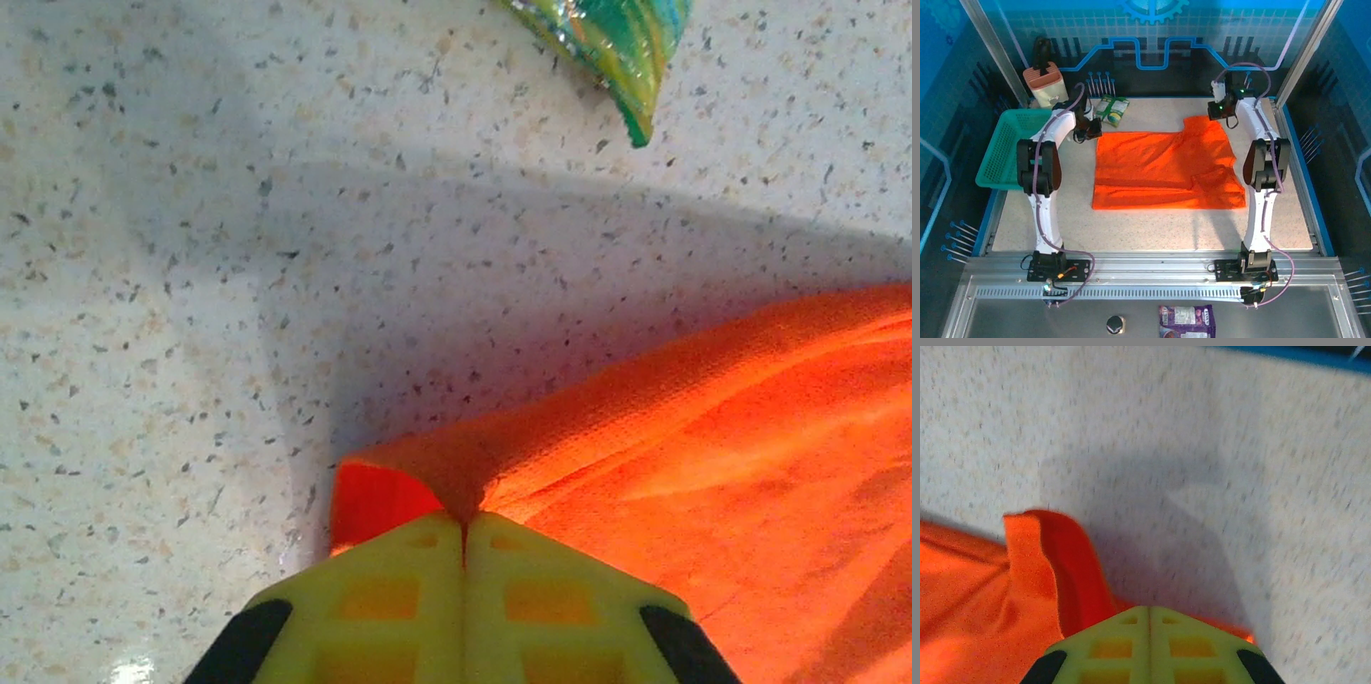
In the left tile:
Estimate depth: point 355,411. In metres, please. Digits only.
0.147
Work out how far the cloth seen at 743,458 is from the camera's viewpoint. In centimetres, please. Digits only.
18.2
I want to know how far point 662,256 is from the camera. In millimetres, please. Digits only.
168
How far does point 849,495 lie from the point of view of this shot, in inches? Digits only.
8.1
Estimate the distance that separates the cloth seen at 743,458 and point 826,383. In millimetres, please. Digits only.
40
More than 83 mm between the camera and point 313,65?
yes
